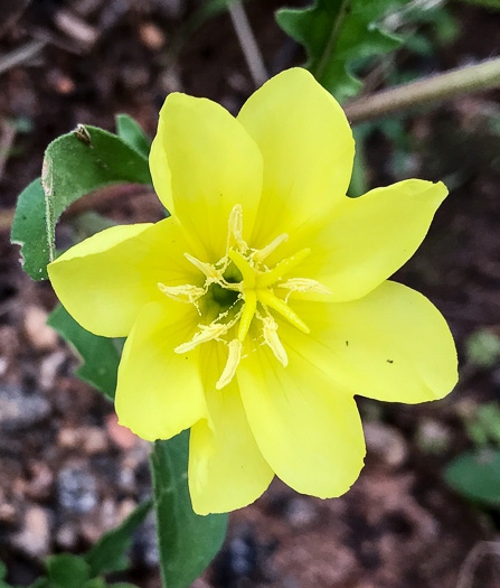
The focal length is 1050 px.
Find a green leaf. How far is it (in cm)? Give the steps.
Pixel: (69, 185)
Edge pixels: (19, 244), (116, 137)
Size in the image = √((116 - 19)² + (244 - 137)²) = 144 px
Actual size ≈ 1.8 cm
Depth = focal length · actual size / size in the image = 1050 · 1.8 / 144 = 13.1 cm
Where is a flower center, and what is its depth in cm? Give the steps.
Pixel: (243, 298)
Edge pixels: (216, 385), (283, 233)
Size in the image = √((283 - 216)² + (385 - 233)²) = 166 px
Actual size ≈ 2.1 cm
Depth = focal length · actual size / size in the image = 1050 · 2.1 / 166 = 13.3 cm
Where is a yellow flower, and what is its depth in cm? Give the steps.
Pixel: (263, 297)
Edge pixels: (253, 95), (266, 485)
Size in the image = √((266 - 253)² + (485 - 95)²) = 390 px
Actual size ≈ 4.7 cm
Depth = focal length · actual size / size in the image = 1050 · 4.7 / 390 = 12.7 cm
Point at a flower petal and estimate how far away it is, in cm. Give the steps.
Pixel: (379, 344)
Edge pixels: (281, 324), (455, 362)
Size in the image = √((455 - 281)² + (362 - 324)²) = 178 px
Actual size ≈ 2.2 cm
Depth = focal length · actual size / size in the image = 1050 · 2.2 / 178 = 13.0 cm
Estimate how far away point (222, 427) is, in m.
0.128
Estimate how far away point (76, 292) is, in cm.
11.6
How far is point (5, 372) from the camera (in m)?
0.185
